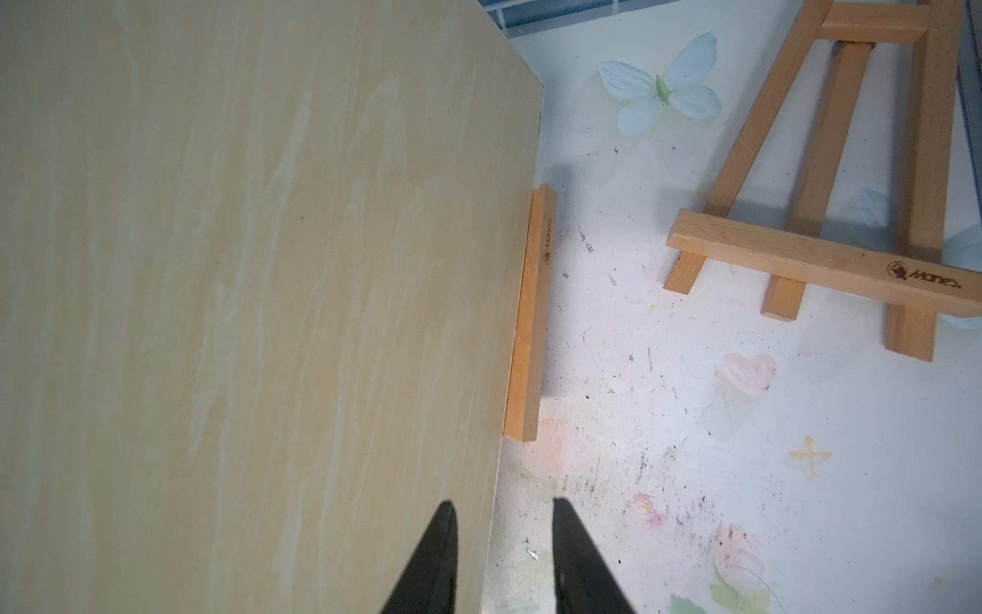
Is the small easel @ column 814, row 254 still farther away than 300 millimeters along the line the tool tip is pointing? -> no
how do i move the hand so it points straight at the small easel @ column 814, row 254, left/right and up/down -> Needs 220 millimeters to the right and 18 millimeters up to point at the small easel @ column 814, row 254.
